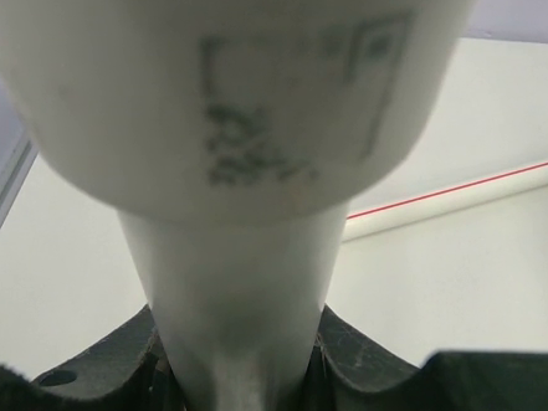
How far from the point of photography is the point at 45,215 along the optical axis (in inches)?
17.44

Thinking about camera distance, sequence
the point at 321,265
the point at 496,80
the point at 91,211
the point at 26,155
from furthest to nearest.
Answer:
the point at 496,80, the point at 26,155, the point at 91,211, the point at 321,265

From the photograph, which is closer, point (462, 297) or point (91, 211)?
point (462, 297)

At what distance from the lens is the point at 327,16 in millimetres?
41

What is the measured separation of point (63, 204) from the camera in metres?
0.450

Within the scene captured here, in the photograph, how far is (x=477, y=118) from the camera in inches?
20.49

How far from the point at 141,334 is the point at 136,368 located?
0.019 meters

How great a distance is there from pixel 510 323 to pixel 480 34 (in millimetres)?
374

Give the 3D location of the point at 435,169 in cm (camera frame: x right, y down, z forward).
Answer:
(15.5, -3.4, 47.9)

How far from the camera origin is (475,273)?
0.417m

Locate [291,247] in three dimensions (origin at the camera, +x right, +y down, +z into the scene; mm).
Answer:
(2, 5, 61)

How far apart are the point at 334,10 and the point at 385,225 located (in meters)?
0.414

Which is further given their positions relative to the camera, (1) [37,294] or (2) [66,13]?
(1) [37,294]

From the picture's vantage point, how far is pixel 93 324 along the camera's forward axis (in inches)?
15.12

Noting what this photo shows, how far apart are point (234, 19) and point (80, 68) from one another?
15 mm

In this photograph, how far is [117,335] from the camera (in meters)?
0.093

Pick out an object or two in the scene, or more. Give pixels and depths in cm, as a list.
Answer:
- pipe (223,66): 4.2 cm

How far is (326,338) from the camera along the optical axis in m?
0.091
